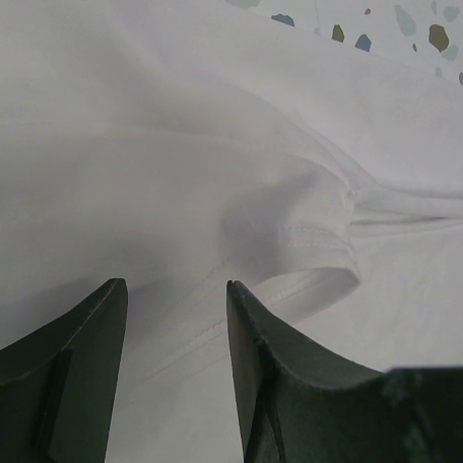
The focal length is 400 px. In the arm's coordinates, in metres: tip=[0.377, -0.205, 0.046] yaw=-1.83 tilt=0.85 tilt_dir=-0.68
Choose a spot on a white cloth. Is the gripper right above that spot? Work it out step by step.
White cloth: at (76, 132)
Going straight down, the gripper lands at: (147, 271)
Error right in the image ~ -0.029 m
Error up in the image ~ 0.059 m
Image right, in the arm's axes = (cos(yaw), sin(yaw)) = (cos(-1.83), sin(-1.83)) = (-0.256, -0.967)
Image up, in the arm's axes = (-sin(yaw), cos(yaw)) = (0.967, -0.256)
Move = error right * image right + error up * image up = -0.029 * (-0.256, -0.967) + 0.059 * (0.967, -0.256) = (0.064, 0.013) m
Goal = tip + move = (0.377, -0.205) + (0.064, 0.013) = (0.441, -0.192) m
Length of the move = sqrt(0.064**2 + 0.013**2) = 0.065 m
Lined up (within 0.02 m)? 0.065 >= 0.02, so no
